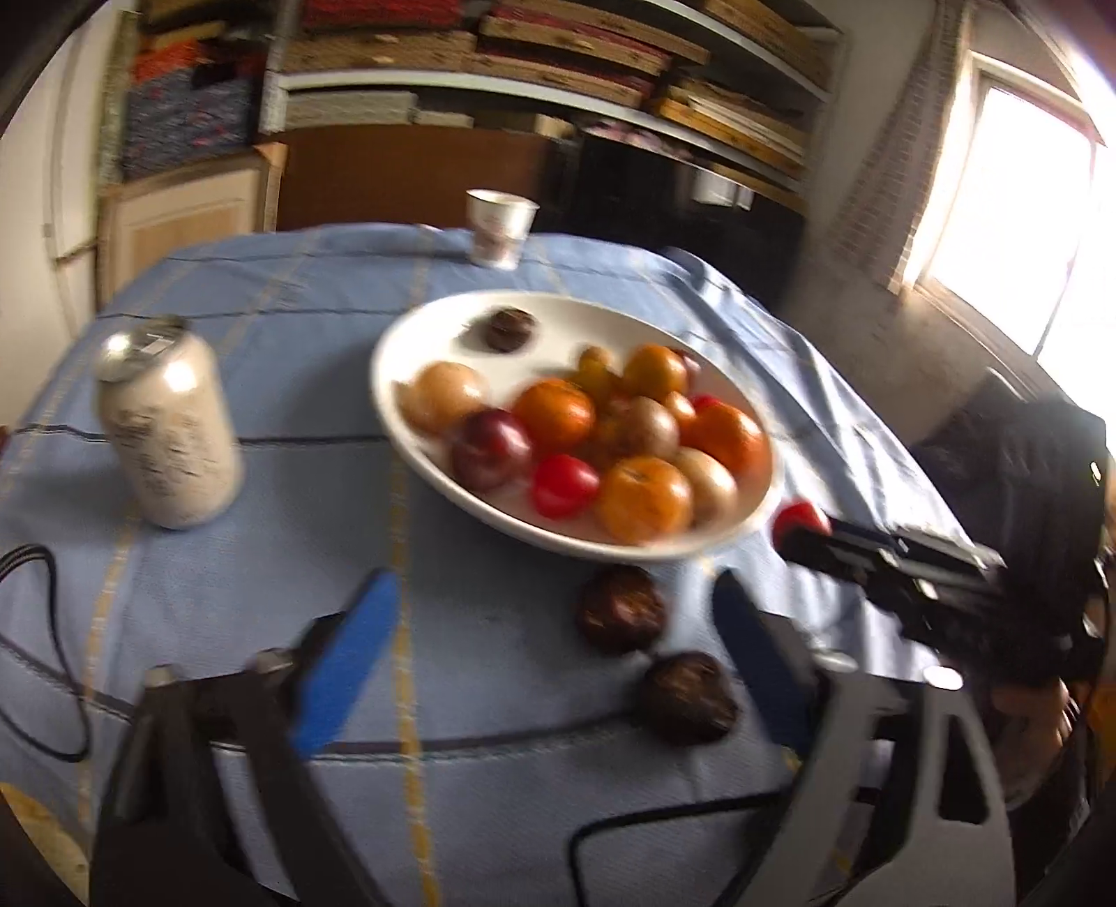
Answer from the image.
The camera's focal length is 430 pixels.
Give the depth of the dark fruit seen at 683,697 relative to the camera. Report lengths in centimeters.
~14.4 cm
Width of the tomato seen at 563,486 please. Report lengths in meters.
~0.030 m
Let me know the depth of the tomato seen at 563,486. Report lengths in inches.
~7.6 in
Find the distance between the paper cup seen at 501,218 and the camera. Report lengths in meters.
~0.421 m
